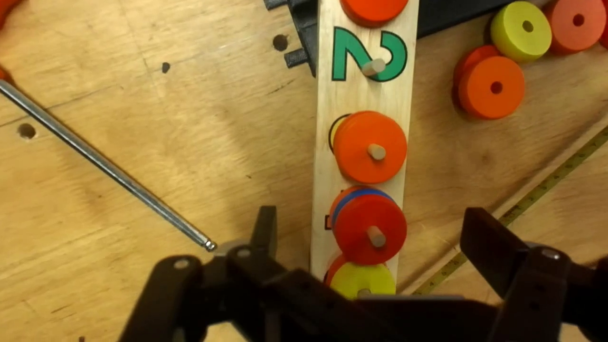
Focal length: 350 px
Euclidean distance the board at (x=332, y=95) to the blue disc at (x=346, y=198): 57 millimeters
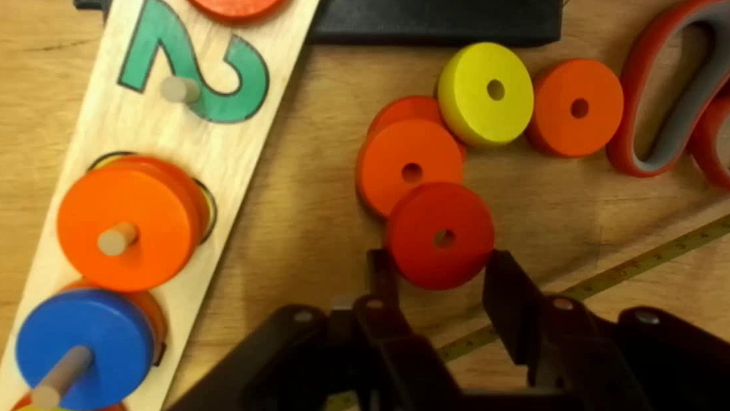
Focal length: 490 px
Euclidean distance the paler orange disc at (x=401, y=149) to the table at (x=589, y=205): 89 millimeters
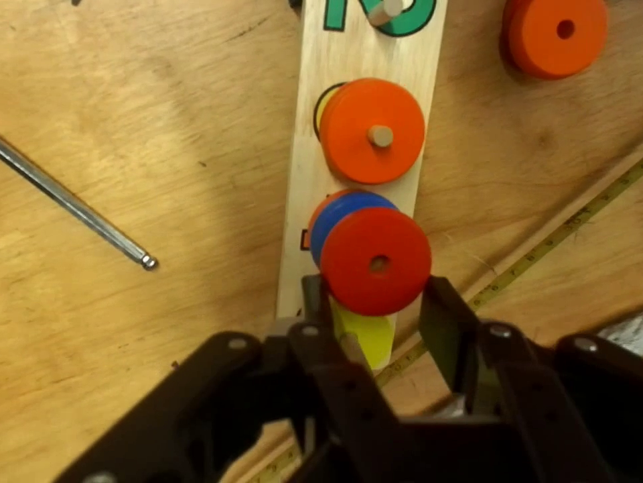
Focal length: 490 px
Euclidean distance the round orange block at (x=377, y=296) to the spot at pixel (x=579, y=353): 61 millimeters
